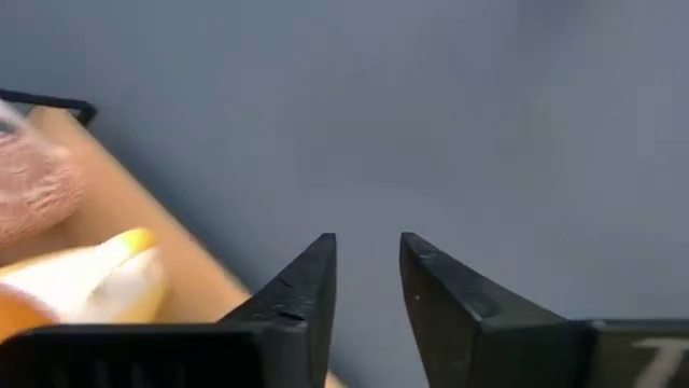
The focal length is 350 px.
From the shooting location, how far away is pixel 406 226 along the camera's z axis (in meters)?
0.309

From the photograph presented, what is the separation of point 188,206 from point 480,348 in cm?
31.1

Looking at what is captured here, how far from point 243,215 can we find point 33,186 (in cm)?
14.7

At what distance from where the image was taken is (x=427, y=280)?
8.2cm

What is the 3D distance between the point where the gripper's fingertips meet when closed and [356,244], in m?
0.208

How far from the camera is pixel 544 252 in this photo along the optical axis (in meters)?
0.303

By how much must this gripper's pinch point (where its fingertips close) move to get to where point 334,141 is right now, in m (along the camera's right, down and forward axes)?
(-0.018, -0.064, 0.195)

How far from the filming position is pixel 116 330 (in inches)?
1.39

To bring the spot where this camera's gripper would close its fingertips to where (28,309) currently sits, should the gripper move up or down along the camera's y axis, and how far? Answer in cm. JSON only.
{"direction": "down", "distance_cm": 3.7}

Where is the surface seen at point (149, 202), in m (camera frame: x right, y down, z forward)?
(-0.155, 0.006, 0.281)

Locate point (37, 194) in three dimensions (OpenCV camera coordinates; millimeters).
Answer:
(-192, 0, 219)

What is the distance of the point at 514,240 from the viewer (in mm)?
304

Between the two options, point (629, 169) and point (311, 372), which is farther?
point (629, 169)

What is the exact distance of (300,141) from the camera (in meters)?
0.306

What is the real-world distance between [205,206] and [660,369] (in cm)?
32.7

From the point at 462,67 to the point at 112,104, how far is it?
30.9 centimetres

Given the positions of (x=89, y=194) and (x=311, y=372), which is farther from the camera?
(x=89, y=194)

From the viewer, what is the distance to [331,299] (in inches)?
3.24

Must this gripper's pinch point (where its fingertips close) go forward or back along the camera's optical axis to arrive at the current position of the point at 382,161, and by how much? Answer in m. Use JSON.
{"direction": "forward", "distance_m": 0.194}

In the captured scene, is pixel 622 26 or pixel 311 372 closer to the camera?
pixel 311 372

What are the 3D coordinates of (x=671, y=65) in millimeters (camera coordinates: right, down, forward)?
(258, -101, 274)

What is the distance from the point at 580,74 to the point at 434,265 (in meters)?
0.283

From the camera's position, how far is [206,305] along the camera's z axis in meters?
0.286

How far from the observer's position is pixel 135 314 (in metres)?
0.213

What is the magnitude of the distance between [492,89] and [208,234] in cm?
27.8
